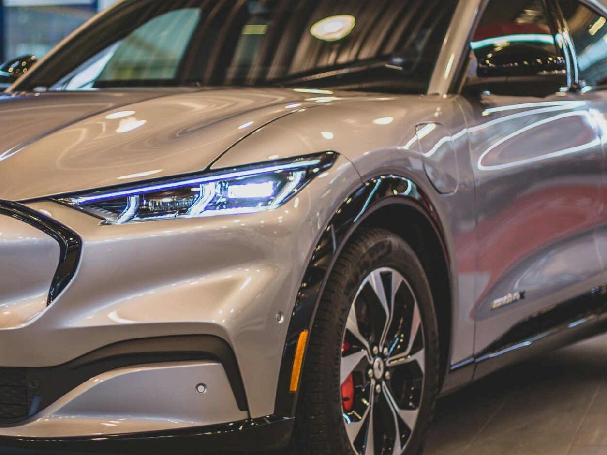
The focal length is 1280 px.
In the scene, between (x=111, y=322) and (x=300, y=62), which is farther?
(x=300, y=62)

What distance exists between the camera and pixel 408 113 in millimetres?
3605

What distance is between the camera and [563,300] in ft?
14.6

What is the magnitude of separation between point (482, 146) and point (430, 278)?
467mm

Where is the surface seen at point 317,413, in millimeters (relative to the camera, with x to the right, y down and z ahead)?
(32, 452, 3126)

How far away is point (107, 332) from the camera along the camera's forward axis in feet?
9.41

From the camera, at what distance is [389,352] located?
347 cm

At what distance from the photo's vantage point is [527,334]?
4.23 meters

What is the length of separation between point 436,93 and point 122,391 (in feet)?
4.80

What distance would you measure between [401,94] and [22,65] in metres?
1.66

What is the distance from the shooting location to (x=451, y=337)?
375cm

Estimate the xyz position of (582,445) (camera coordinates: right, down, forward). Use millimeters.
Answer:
(923, 721, 4320)

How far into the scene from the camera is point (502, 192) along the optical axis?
156 inches

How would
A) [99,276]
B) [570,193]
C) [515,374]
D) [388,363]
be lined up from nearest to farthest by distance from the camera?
[99,276], [388,363], [570,193], [515,374]

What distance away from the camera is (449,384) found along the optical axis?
12.4ft

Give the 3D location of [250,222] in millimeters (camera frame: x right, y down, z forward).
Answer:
(-122, -12, 2941)

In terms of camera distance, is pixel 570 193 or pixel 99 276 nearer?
pixel 99 276

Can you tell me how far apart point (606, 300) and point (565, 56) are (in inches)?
35.8

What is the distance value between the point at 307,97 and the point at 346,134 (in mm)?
341

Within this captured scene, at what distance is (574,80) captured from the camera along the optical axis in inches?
186

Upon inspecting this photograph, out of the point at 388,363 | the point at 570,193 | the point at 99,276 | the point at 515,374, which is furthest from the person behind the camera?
the point at 515,374

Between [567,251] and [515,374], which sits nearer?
[567,251]

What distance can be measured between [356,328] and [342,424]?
248 mm
